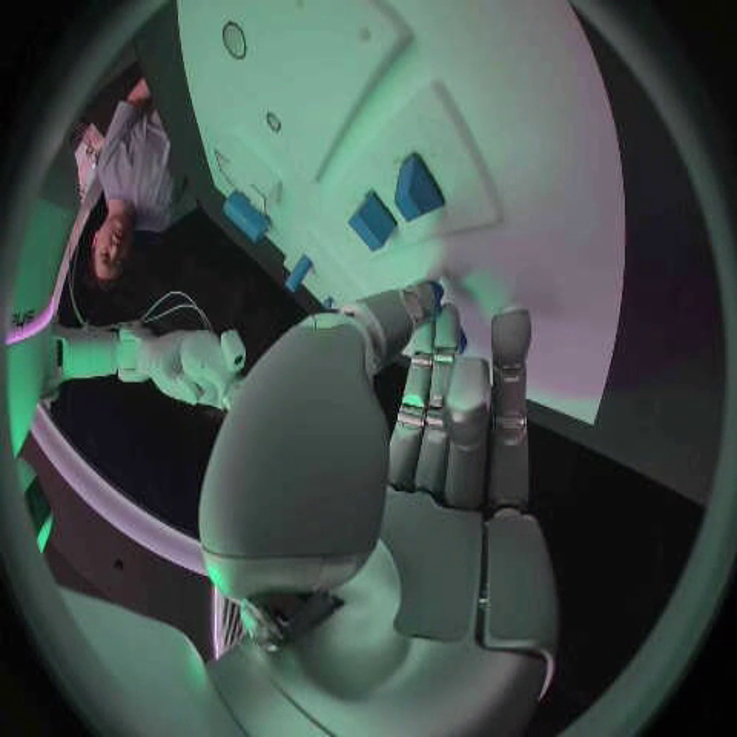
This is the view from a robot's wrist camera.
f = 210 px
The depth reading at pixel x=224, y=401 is 0.330 m.
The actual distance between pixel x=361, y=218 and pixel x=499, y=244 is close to 0.074 m.
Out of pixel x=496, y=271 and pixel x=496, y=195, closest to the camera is pixel x=496, y=195.
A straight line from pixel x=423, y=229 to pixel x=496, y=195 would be 0.044 m long.
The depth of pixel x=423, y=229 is 0.106 m.
